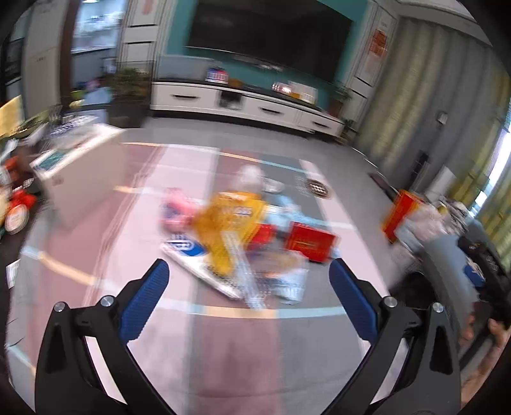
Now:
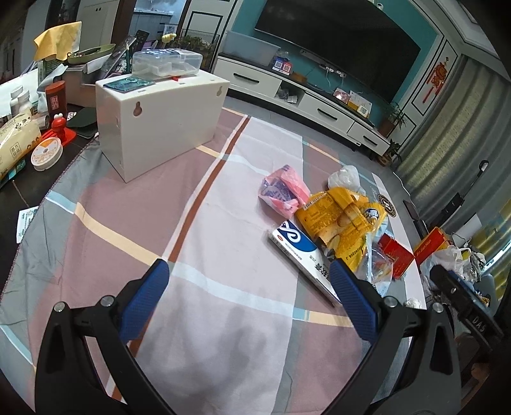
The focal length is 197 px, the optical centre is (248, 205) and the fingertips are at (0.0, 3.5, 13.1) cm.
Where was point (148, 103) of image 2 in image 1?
[65, 173]
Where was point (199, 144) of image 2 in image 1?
[114, 185]
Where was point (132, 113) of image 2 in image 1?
[57, 184]
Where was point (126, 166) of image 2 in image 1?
[66, 218]
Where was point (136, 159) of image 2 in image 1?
[73, 211]
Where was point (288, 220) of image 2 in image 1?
[184, 233]
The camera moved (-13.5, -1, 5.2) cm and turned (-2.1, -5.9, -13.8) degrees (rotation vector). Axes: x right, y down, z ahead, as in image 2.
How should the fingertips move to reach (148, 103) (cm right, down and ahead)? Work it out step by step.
Match in image 1: (65, 173)
Lens distortion: too large to triangulate
Depth ≈ 16.9 cm
Right of the camera ≈ -10.7 cm
Down from the camera ≈ -10.9 cm
From the fingertips = (right, down, depth) - fingertips = (-10.7, -10.9, 16.9) - (0.0, 3.5, 13.1) = (-10.7, -14.4, 3.8) cm
Is that point where the fingertips would close? no
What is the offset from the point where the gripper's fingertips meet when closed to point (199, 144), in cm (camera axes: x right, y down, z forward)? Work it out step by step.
Match in image 1: (114, 185)
Lens distortion: too large to triangulate
Depth ≈ 31.2 cm
Right of the camera ≈ -8.3 cm
Down from the camera ≈ -10.3 cm
From the fingertips = (right, down, depth) - fingertips = (-8.3, -10.3, 31.2) - (0.0, 3.5, 13.1) = (-8.3, -13.8, 18.1) cm
Is that point where the fingertips would close? no
